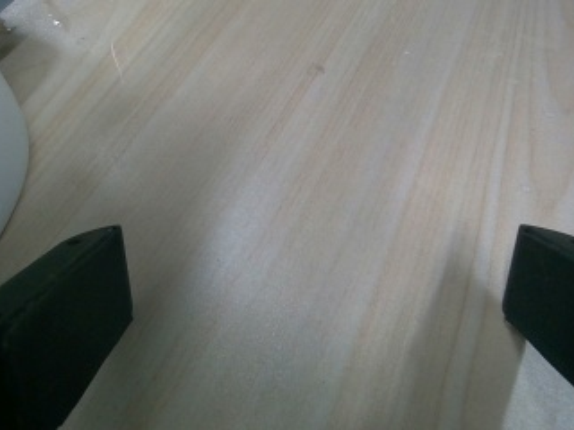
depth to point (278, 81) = 133mm
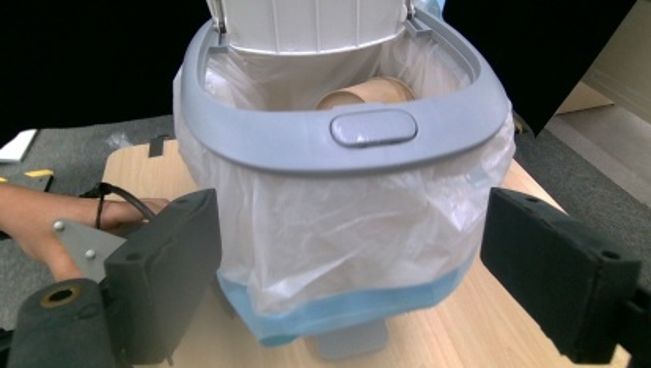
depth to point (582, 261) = 60mm
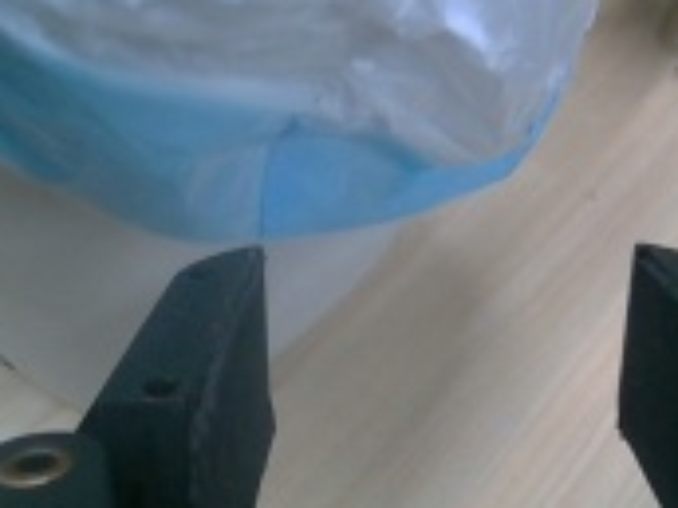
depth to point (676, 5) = 459mm
